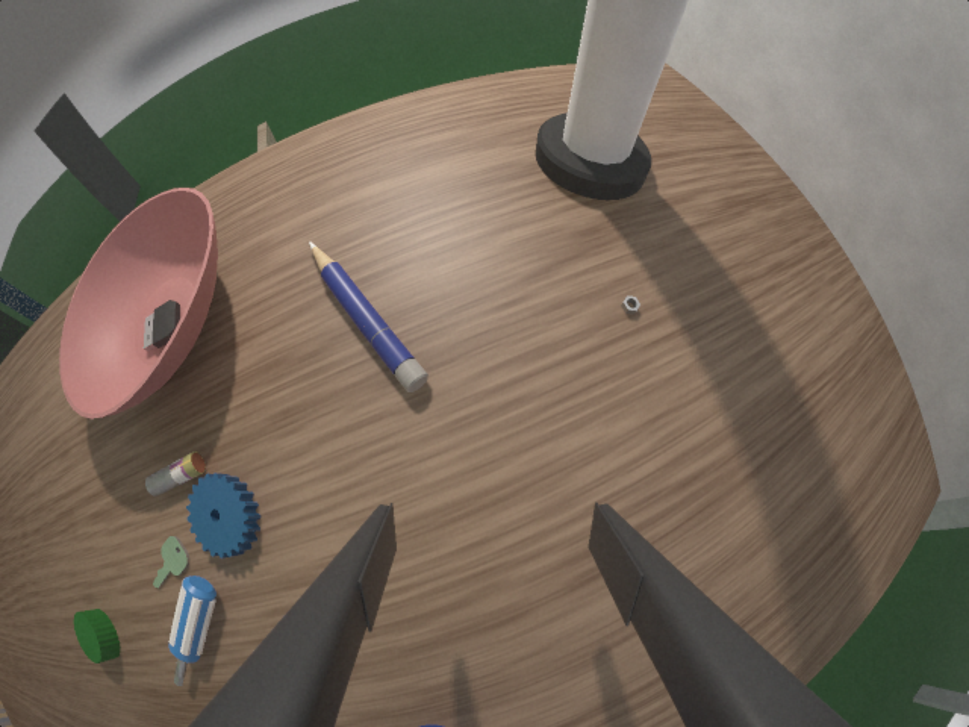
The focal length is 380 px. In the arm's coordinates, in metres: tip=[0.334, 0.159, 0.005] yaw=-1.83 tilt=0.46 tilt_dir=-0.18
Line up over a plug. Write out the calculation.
Plug: at (161, 324)
Where the gripper would land: (491, 513)
Gap right in the picture ≈ -0.239 m
Gap up in the picture ≈ 0.104 m
Picture right, in the arm's axes = (cos(yaw), sin(yaw)) = (cos(-1.83), sin(-1.83)) = (-0.256, -0.967)
Picture up, in the arm's axes = (-sin(yaw), cos(yaw)) = (0.967, -0.256)
Move = gap right × picture right + gap up × picture up = -0.239 × (-0.256, -0.967) + 0.104 × (0.967, -0.256) = (0.162, 0.204) m
New position = tip + move = (0.334, 0.159) + (0.162, 0.204) = (0.496, 0.363) m
Distance to move = √(0.162² + 0.204²) = 0.260 m
Lined up already (within 0.02 m)? 0.260 ≥ 0.02, so no
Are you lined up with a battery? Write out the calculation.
Battery: at (176, 474)
Where the gripper would land: (491, 513)
Gap right in the picture ≈ -0.190 m
Gap up in the picture ≈ 0.003 m
Picture right, in the arm's axes = (cos(yaw), sin(yaw)) = (cos(-1.83), sin(-1.83)) = (-0.256, -0.967)
Picture up, in the arm's axes = (-sin(yaw), cos(yaw)) = (0.967, -0.256)
Move = gap right × picture right + gap up × picture up = -0.190 × (-0.256, -0.967) + 0.003 × (0.967, -0.256) = (0.052, 0.183) m
New position = tip + move = (0.334, 0.159) + (0.052, 0.183) = (0.386, 0.342) m
Distance to move = √(0.052² + 0.183²) = 0.190 m
Lined up (within 0.02 m)? 0.190 ≥ 0.02, so no
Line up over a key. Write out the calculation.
Key: at (171, 559)
Where the gripper would land: (491, 513)
Gap right in the picture ≈ -0.205 m
Gap up in the picture ≈ -0.055 m
Picture right, in the arm's axes = (cos(yaw), sin(yaw)) = (cos(-1.83), sin(-1.83)) = (-0.256, -0.967)
Picture up, in the arm's axes = (-sin(yaw), cos(yaw)) = (0.967, -0.256)
Move = gap right × picture right + gap up × picture up = -0.205 × (-0.256, -0.967) + (-0.055) × (0.967, -0.256) = (-0.001, 0.212) m
New position = tip + move = (0.334, 0.159) + (-0.001, 0.212) = (0.333, 0.371) m
Distance to move = √((-0.001)² + 0.212²) = 0.212 m
Lined up already (within 0.02 m)? 0.212 ≥ 0.02, so no
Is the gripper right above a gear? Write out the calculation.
Gear: at (232, 518)
Where the gripper would land: (491, 513)
Gap right in the picture ≈ -0.141 m
Gap up in the picture ≈ -0.016 m
Picture right, in the arm's axes = (cos(yaw), sin(yaw)) = (cos(-1.83), sin(-1.83)) = (-0.256, -0.967)
Picture up, in the arm's axes = (-sin(yaw), cos(yaw)) = (0.967, -0.256)
Move = gap right × picture right + gap up × picture up = -0.141 × (-0.256, -0.967) + (-0.016) × (0.967, -0.256) = (0.021, 0.140) m
New position = tip + move = (0.334, 0.159) + (0.021, 0.140) = (0.355, 0.299) m
Distance to move = √(0.021² + 0.140²) = 0.142 m
Lined up (within 0.02 m)? 0.142 ≥ 0.02, so no
